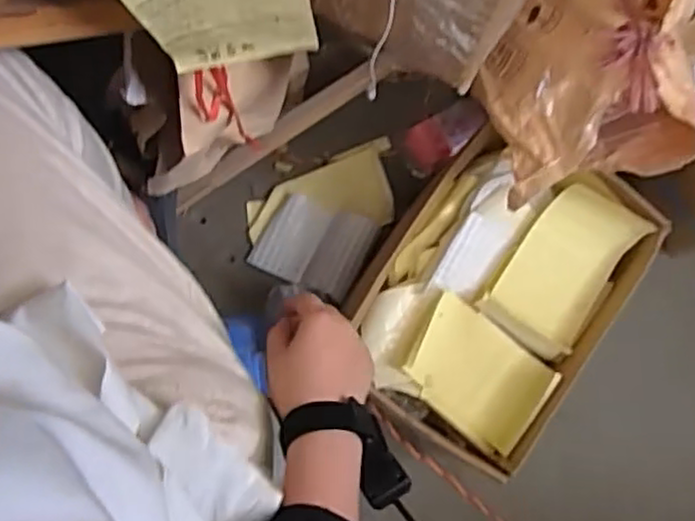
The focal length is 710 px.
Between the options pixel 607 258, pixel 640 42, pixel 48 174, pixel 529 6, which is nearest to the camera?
pixel 48 174

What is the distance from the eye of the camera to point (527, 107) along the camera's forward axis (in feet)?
2.783

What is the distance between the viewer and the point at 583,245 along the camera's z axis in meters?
1.005

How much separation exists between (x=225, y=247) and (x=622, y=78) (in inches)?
26.06

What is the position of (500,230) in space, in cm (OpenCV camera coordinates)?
(21.5, -4.2, 101.4)

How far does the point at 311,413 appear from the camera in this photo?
0.480 metres

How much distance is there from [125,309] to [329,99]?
620 mm

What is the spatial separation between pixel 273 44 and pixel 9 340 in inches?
14.87

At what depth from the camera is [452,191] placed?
41.77 inches

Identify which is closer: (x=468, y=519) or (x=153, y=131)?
(x=153, y=131)

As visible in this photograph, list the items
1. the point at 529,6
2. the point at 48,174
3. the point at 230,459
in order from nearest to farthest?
the point at 230,459 → the point at 48,174 → the point at 529,6

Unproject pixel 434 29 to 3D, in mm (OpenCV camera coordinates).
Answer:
(78, -209, 643)

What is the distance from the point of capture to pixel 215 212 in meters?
1.180

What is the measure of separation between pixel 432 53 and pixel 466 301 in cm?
44.1

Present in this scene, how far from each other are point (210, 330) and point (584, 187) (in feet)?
2.117

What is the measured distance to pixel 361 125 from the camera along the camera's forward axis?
121.5cm

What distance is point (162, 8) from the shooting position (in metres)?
0.522

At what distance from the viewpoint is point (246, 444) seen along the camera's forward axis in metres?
0.458

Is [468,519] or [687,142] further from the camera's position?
[468,519]

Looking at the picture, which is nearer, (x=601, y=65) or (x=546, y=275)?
(x=601, y=65)

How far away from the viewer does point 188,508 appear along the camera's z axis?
1.347ft

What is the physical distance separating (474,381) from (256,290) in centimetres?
38.5

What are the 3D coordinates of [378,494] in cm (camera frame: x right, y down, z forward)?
(2.2, 16.6, 50.9)
